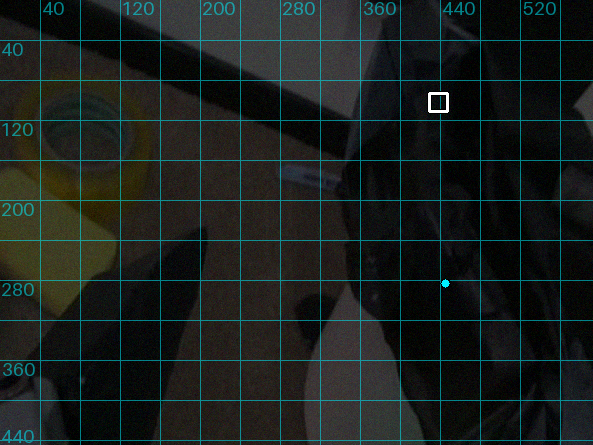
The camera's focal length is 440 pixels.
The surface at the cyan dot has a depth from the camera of 9.1 inches.
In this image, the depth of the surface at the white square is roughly 11.5 inches.
